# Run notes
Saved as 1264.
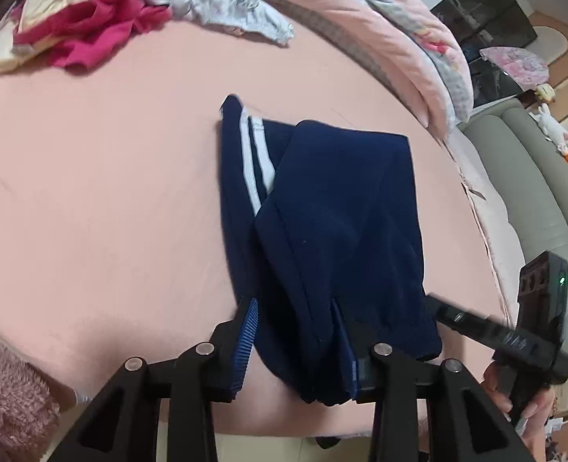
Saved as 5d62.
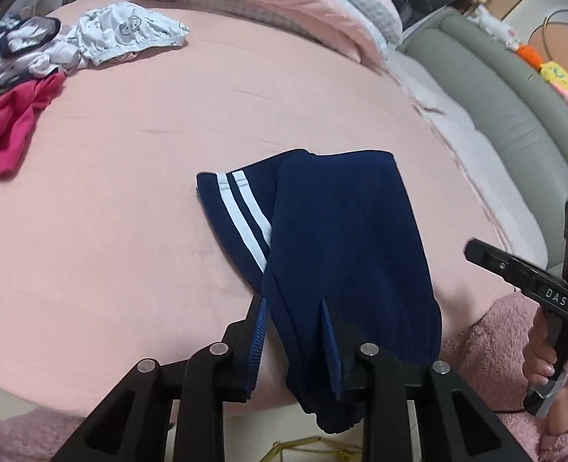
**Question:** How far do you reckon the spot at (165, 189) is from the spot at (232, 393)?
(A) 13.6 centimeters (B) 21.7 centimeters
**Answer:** (B)

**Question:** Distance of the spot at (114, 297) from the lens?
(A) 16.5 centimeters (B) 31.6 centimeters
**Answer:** (A)

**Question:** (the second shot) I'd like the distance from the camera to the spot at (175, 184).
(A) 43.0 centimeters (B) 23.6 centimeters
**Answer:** (B)

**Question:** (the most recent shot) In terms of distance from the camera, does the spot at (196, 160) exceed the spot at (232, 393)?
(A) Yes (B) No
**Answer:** (A)

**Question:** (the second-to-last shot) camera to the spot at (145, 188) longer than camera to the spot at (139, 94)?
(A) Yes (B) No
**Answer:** (B)

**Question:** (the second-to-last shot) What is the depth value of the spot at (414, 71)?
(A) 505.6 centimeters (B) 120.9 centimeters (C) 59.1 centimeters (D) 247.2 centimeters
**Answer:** (C)

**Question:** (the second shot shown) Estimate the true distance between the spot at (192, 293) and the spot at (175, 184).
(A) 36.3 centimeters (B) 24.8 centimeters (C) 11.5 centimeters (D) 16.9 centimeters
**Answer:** (C)

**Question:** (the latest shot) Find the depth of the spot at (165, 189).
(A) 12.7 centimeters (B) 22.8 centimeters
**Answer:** (B)

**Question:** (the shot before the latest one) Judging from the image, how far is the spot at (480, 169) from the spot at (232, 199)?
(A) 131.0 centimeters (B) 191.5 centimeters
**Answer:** (A)

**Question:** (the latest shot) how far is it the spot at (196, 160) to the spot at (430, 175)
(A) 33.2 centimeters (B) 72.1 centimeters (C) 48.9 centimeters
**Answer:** (C)

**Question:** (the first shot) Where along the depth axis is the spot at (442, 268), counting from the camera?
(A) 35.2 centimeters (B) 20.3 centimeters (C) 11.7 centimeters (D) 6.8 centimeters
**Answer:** (A)

